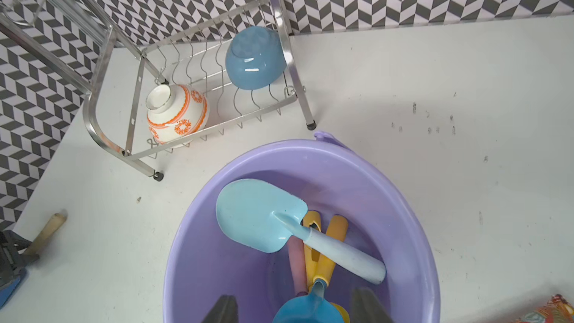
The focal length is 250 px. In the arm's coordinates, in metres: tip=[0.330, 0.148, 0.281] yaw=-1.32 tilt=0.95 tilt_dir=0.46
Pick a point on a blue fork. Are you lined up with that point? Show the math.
Blue fork: at (306, 317)
Going straight down, the gripper lands at: (338, 295)
Error right in the image ≈ -0.024 m
Error up in the image ≈ -0.017 m
Image right, in the arm's axes = (cos(yaw), sin(yaw)) = (cos(-1.32), sin(-1.32)) = (0.248, -0.969)
Image up, in the arm's axes = (-sin(yaw), cos(yaw)) = (0.969, 0.248)
Move = error right × image right + error up × image up = -0.024 × (0.248, -0.969) + (-0.017) × (0.969, 0.248) = (-0.022, 0.019) m
Target = tip + move = (0.330, 0.148) + (-0.022, 0.019) = (0.308, 0.167) m
Distance to move = √((-0.022)² + 0.019²) = 0.029 m
Lined up (within 0.02 m)? 0.029 ≥ 0.02, so no
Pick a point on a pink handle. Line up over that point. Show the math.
Pink handle: at (297, 265)
Going straight down, the gripper lands at: (338, 295)
Error right in the image ≈ -0.043 m
Error up in the image ≈ 0.031 m
Image right, in the arm's axes = (cos(yaw), sin(yaw)) = (cos(-1.32), sin(-1.32)) = (0.248, -0.969)
Image up, in the arm's axes = (-sin(yaw), cos(yaw)) = (0.969, 0.248)
Move = error right × image right + error up × image up = -0.043 × (0.248, -0.969) + 0.031 × (0.969, 0.248) = (0.019, 0.049) m
Target = tip + move = (0.330, 0.148) + (0.019, 0.049) = (0.349, 0.197) m
Distance to move = √(0.019² + 0.049²) = 0.053 m
Lined up before moving (within 0.02 m)? 0.053 ≥ 0.02, so no
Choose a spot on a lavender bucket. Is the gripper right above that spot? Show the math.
Lavender bucket: at (201, 233)
Going straight down, the gripper lands at: (338, 295)
Error right in the image ≈ -0.110 m
Error up in the image ≈ 0.048 m
Image right, in the arm's axes = (cos(yaw), sin(yaw)) = (cos(-1.32), sin(-1.32)) = (0.248, -0.969)
Image up, in the arm's axes = (-sin(yaw), cos(yaw)) = (0.969, 0.248)
Move = error right × image right + error up × image up = -0.110 × (0.248, -0.969) + 0.048 × (0.969, 0.248) = (0.019, 0.118) m
Target = tip + move = (0.330, 0.148) + (0.019, 0.118) = (0.349, 0.266) m
Distance to move = √(0.019² + 0.118²) = 0.120 m
Lined up (within 0.02 m)? 0.120 ≥ 0.02, so no
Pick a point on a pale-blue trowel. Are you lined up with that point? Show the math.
Pale-blue trowel: at (256, 213)
Going straight down, the gripper lands at: (338, 295)
Error right in the image ≈ -0.065 m
Error up in the image ≈ 0.070 m
Image right, in the arm's axes = (cos(yaw), sin(yaw)) = (cos(-1.32), sin(-1.32)) = (0.248, -0.969)
Image up, in the arm's axes = (-sin(yaw), cos(yaw)) = (0.969, 0.248)
Move = error right × image right + error up × image up = -0.065 × (0.248, -0.969) + 0.070 × (0.969, 0.248) = (0.052, 0.080) m
Target = tip + move = (0.330, 0.148) + (0.052, 0.080) = (0.382, 0.228) m
Distance to move = √(0.052² + 0.080²) = 0.095 m
Lined up (within 0.02 m)? 0.095 ≥ 0.02, so no
